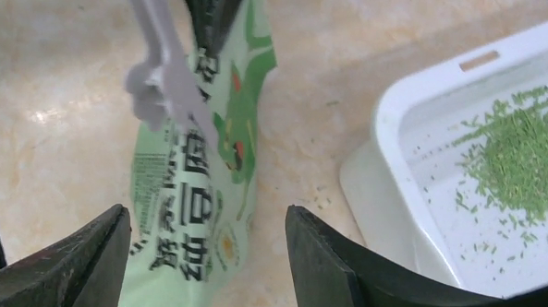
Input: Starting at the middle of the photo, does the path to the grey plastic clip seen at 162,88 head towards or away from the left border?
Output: towards
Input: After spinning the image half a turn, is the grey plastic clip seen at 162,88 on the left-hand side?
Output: no
